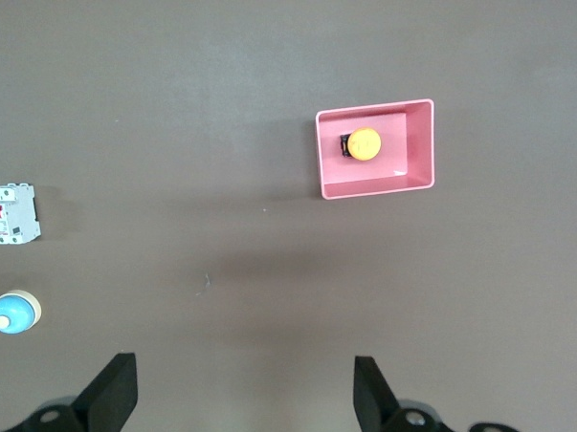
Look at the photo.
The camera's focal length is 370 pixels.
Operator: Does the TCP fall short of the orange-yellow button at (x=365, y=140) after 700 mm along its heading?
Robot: no
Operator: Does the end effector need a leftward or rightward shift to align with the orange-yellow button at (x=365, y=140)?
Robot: right
